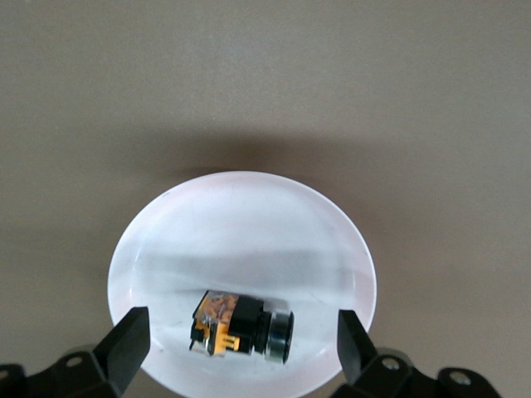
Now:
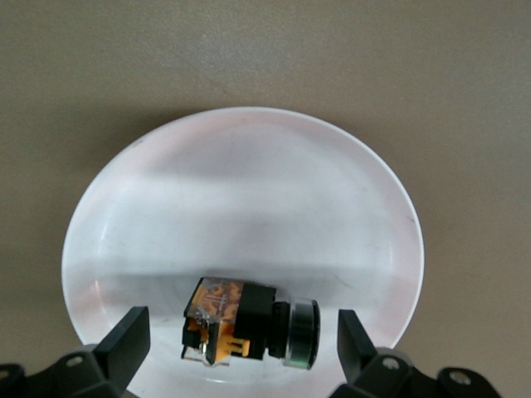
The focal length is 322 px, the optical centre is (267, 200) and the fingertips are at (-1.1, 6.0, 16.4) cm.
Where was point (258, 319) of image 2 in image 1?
[246, 323]
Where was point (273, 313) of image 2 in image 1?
[258, 320]
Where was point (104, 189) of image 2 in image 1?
[140, 224]
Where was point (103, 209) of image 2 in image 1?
[138, 237]
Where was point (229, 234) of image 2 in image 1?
[229, 258]
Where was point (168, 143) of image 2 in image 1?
[187, 192]
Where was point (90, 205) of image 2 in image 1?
[130, 234]
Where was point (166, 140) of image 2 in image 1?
[186, 191]
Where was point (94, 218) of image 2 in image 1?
[131, 243]
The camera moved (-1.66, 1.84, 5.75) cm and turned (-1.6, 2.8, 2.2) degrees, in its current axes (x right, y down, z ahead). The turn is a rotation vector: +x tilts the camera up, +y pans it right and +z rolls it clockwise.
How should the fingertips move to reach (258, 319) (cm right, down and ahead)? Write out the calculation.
In image 1: (246, 323)
Lens distortion: small
Without the rotation = (246, 323) rotated by (1.6, -2.8, -2.2) degrees = (235, 314)
Parallax in x = 235 - 258 = -23 px
Pixels from centre = 235 - 267 = -32 px
Depth = (focal length · move right - pixels from centre · move ahead) / parallax = (322 · (-1.66) - (-32) · 5.75) / (-23) = (-534.52 - (-184)) / (-23) = -350.52 / (-23) = 15.2 cm
Right of the camera = (x - centre x) · depth / focal length = (258 - 267) · 15.2 / 322 = -0.4 cm
Down from the camera = (y - centre y) · depth / focal length = (319 - 200) · 15.2 / 322 = 5.6 cm
From the fingertips = (right, down, depth) - fingertips = (-0.4, 5.6, 15.2) - (-1.1, 6.0, 16.4) = (0.7, -0.4, -1.2) cm
If I closed now, would that point be between the fingertips? yes
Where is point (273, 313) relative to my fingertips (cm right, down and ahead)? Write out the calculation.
In image 1: (258, 320)
Lens distortion: small
Without the rotation = (258, 320) rotated by (1.6, -2.8, -2.2) degrees = (247, 311)
Parallax in x = 247 - 273 = -26 px
Pixels from centre = 247 - 267 = -20 px
Depth = (focal length · move right - pixels from centre · move ahead) / parallax = (322 · (-1.66) - (-20) · 5.75) / (-26) = (-534.52 - (-115)) / (-26) = -419.52 / (-26) = 16.1 cm
Right of the camera = (x - centre x) · depth / focal length = (273 - 267) · 16.1 / 322 = 0.3 cm
Down from the camera = (y - centre y) · depth / focal length = (313 - 200) · 16.1 / 322 = 5.7 cm
From the fingertips = (right, down, depth) - fingertips = (0.3, 5.7, 16.1) - (-1.1, 6.0, 16.4) = (1.4, -0.3, -0.3) cm
If I closed now, would that point be between the fingertips? yes
